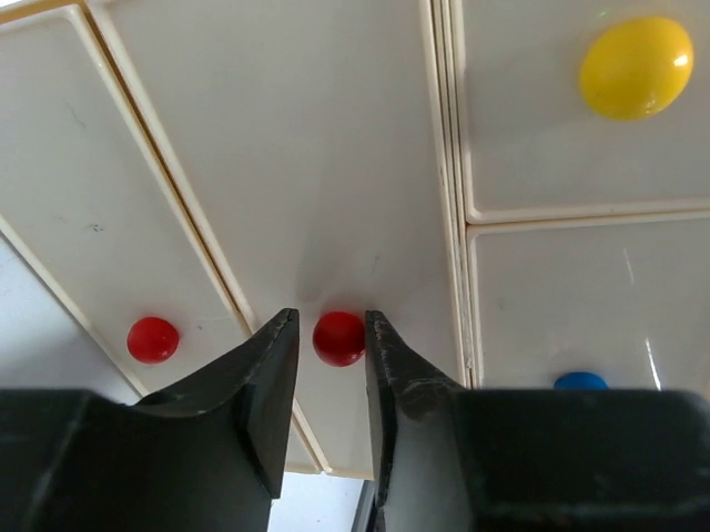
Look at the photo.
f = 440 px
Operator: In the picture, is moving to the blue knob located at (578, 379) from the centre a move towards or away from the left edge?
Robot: away from
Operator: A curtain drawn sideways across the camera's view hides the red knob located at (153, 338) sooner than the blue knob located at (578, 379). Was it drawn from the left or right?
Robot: left
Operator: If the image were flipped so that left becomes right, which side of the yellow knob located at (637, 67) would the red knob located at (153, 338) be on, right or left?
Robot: right
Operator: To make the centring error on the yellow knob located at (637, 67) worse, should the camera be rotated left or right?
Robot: left
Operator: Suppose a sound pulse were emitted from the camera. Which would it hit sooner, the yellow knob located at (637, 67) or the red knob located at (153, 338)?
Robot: the yellow knob
